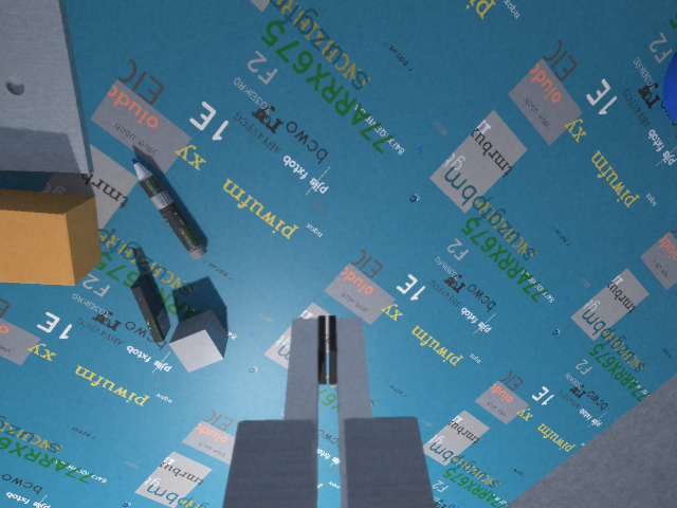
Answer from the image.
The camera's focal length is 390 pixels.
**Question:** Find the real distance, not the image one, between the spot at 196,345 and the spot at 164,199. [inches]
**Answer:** 5

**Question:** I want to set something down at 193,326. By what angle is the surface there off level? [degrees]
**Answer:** 90

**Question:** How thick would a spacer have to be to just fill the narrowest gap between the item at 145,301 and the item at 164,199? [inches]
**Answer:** 2

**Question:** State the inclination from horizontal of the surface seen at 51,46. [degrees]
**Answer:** 0

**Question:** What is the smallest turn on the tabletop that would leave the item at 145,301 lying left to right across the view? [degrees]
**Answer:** 80

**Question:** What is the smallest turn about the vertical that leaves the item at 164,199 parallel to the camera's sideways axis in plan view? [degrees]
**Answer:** 64

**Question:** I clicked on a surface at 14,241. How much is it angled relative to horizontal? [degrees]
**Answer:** 0

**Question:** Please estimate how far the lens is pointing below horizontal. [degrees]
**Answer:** 66

